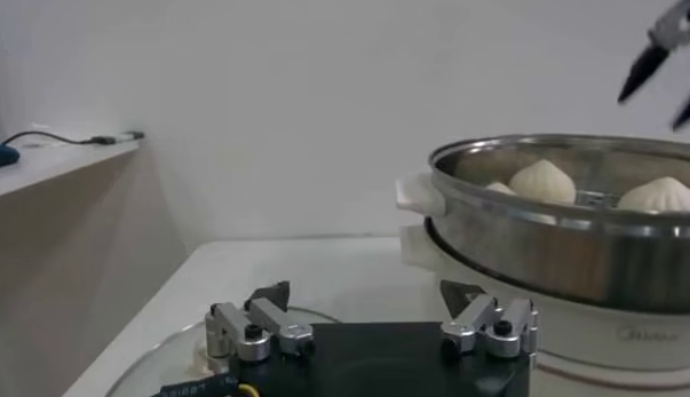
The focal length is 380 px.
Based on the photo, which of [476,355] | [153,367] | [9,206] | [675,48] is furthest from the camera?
[9,206]

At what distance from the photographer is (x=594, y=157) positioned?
45.9cm

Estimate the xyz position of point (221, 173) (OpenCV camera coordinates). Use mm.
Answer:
(-236, -48, 719)

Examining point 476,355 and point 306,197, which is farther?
point 306,197

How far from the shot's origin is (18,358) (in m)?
0.90

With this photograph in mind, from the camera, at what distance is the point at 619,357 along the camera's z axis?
275 millimetres

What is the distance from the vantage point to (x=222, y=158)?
2.327 ft

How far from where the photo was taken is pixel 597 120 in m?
0.64

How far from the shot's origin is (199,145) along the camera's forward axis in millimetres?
704

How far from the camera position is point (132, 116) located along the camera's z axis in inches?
27.33

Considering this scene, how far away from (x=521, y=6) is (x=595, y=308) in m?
0.52

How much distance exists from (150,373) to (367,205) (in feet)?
1.44

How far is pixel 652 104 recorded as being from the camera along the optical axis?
624mm

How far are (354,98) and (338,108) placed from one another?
32 mm

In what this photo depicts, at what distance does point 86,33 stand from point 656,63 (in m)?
0.83

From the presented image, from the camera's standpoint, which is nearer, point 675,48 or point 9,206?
point 675,48

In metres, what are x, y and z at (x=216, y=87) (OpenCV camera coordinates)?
(-0.228, -0.197, 0.667)

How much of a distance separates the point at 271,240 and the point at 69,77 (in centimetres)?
47.2

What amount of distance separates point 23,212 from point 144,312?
18.12 inches

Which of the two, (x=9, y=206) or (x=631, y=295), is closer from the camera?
(x=631, y=295)

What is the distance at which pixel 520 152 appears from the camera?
0.48 m

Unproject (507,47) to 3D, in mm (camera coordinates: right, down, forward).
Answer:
(267, -248, 613)

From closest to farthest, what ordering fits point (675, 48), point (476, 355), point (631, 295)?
1. point (476, 355)
2. point (631, 295)
3. point (675, 48)
